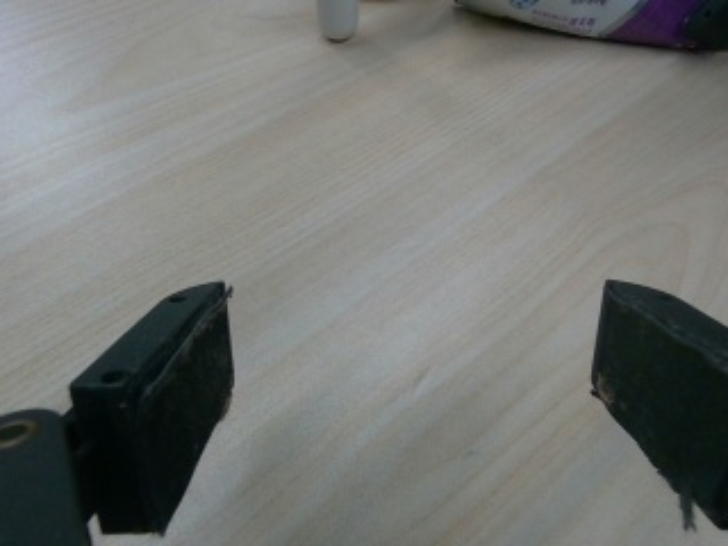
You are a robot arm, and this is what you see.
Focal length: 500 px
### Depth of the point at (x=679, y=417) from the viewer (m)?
Approx. 0.073 meters.

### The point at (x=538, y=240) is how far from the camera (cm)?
Approx. 16.0 centimeters.

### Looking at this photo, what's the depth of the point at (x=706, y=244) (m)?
Approx. 0.161 meters.

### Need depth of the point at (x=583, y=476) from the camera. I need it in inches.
Approx. 4.7 inches.

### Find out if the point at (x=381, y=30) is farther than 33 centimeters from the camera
No.

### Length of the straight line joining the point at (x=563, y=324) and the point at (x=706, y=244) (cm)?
Approx. 6.4 centimeters.

